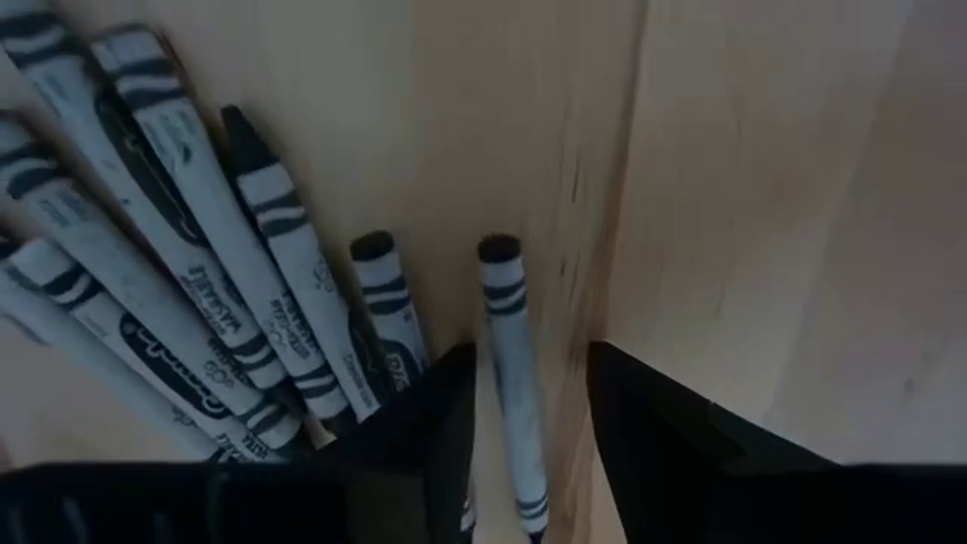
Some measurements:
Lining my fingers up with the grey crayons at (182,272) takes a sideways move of 7 cm to the left.
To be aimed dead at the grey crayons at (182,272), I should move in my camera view up.
